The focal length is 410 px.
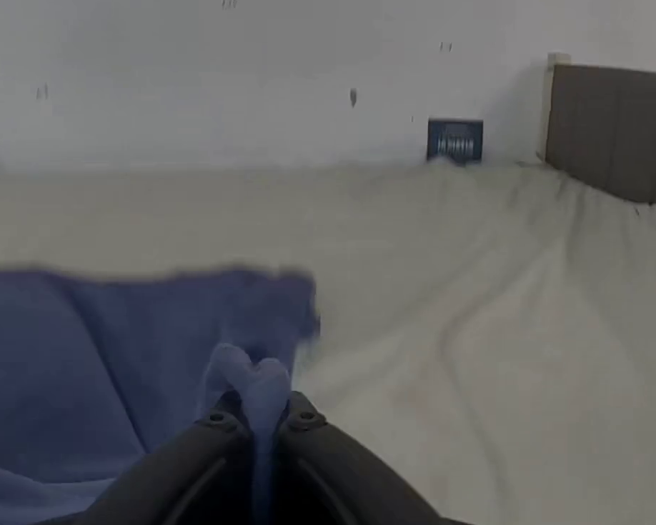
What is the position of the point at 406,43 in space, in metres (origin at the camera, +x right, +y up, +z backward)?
(0.241, 0.609, -1.032)

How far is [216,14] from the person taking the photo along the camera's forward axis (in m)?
0.980

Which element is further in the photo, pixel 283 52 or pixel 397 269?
pixel 283 52

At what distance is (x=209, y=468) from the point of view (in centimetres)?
7.5

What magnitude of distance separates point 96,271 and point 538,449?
52.4 centimetres

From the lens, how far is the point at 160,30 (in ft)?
3.254

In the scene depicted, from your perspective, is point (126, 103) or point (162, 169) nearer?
point (162, 169)

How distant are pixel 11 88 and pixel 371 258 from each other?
4.593ft

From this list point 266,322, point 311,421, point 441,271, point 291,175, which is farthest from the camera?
point 291,175

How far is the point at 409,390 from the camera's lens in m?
0.332

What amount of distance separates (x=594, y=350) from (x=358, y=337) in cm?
25.2

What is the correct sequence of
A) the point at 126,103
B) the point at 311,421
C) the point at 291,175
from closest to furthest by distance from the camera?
the point at 311,421
the point at 291,175
the point at 126,103

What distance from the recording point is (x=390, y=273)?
496 millimetres

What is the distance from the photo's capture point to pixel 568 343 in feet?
1.241

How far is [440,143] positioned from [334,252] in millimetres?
776

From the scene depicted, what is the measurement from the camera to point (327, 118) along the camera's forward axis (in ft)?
3.695

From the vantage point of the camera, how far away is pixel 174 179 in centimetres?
84.6

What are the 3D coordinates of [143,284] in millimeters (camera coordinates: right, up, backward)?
(-186, -25, -384)

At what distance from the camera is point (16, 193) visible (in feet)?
2.506

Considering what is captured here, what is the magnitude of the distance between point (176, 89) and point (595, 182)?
3.958ft

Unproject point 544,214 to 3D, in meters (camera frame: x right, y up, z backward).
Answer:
(0.390, 0.077, -0.665)

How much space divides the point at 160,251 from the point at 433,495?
452 millimetres
